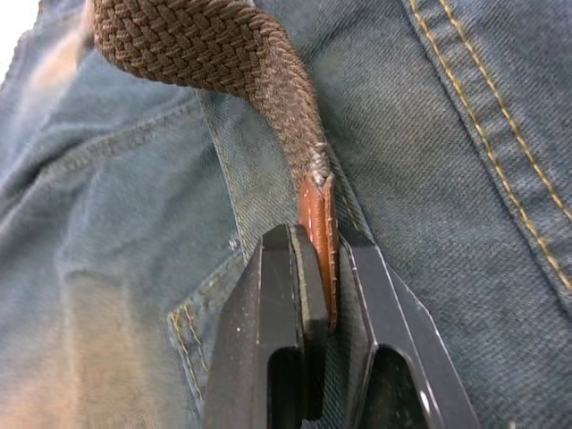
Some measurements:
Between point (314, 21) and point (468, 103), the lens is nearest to point (468, 103).
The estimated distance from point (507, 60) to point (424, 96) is 2.0 cm.
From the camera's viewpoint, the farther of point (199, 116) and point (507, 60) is point (199, 116).
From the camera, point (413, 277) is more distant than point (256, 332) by 3.0 cm.
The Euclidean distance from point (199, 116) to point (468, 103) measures 9.9 cm.
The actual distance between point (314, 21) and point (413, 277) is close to 8.9 cm.
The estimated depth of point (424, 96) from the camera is 9.5 cm.
